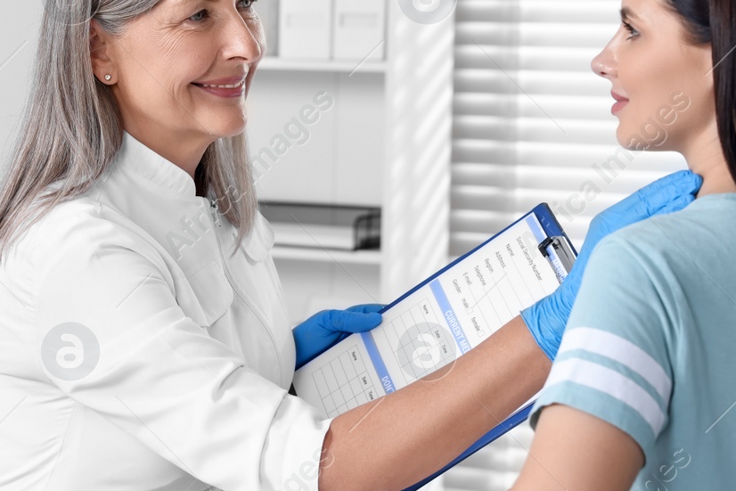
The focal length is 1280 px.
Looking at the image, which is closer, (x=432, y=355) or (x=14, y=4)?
(x=432, y=355)

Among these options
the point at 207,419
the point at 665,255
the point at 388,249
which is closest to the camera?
the point at 665,255

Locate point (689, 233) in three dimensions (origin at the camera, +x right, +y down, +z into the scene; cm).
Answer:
(28, -1, 114)

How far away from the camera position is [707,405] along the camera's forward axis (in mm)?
1129

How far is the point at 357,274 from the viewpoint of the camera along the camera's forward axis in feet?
9.82

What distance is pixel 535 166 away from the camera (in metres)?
2.96

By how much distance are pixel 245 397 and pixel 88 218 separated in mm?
275

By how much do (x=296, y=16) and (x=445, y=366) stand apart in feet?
4.74

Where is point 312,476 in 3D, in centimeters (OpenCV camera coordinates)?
(-6, 23, 130)

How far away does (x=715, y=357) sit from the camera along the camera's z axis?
113 centimetres

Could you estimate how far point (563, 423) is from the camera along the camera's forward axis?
3.56 ft

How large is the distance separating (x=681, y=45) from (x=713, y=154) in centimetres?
11

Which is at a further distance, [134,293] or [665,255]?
[134,293]

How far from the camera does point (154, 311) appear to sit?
4.43 ft

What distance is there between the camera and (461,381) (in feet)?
4.43

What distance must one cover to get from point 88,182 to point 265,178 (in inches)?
64.2

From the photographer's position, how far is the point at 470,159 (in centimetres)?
300

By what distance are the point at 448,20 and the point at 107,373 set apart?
1697 millimetres

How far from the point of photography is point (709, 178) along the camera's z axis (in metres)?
1.25

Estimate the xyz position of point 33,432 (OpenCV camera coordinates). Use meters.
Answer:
(-0.38, 0.22, 1.45)

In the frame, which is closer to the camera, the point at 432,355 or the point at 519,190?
the point at 432,355

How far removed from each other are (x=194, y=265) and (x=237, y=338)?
4.2 inches

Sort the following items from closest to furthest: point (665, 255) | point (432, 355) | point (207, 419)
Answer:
point (665, 255)
point (207, 419)
point (432, 355)
